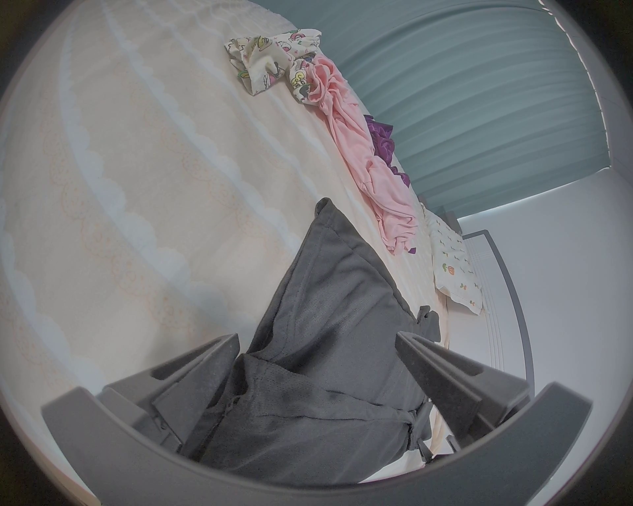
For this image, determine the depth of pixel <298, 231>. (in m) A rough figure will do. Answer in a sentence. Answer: I'd say 0.16 m.
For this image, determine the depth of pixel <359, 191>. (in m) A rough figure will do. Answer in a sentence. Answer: I'd say 0.29 m.
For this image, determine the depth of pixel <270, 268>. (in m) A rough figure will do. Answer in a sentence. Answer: I'd say 0.13 m.
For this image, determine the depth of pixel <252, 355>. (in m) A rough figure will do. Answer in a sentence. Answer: I'd say 0.09 m.
